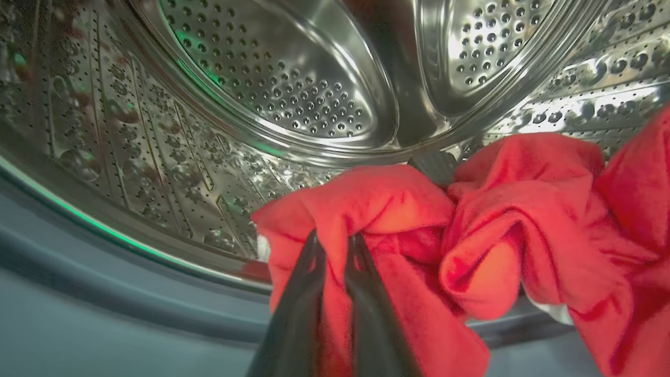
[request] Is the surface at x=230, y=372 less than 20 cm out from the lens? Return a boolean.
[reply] True
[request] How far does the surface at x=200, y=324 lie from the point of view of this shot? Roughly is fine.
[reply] 14 cm
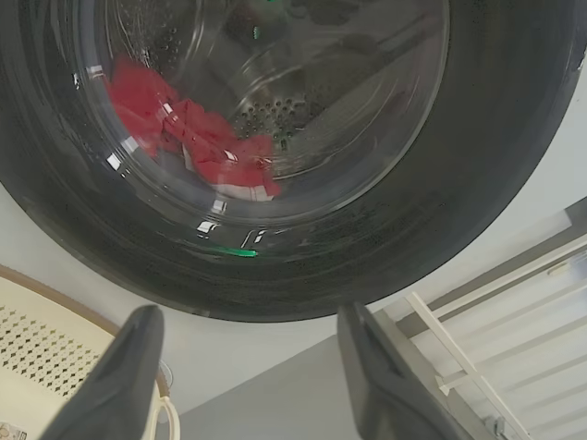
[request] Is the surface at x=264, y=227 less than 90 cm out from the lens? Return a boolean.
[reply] True
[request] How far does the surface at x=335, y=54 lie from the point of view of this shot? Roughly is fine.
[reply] 40 cm
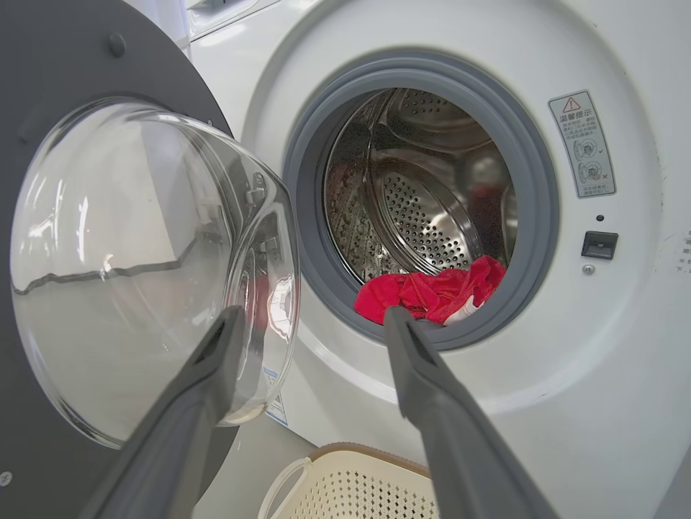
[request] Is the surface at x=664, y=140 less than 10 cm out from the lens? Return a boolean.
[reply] False
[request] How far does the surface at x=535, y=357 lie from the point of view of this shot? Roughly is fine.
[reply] 36 cm
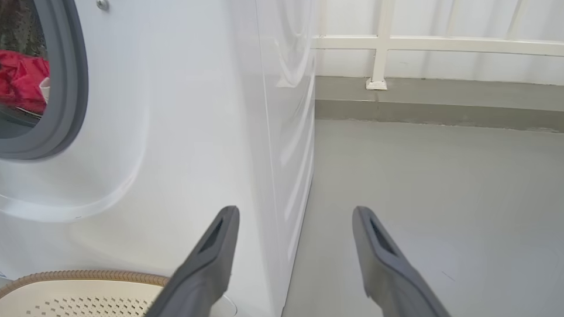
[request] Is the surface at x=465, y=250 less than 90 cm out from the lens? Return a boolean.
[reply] True
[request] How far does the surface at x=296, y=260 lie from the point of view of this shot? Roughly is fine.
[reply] 51 cm
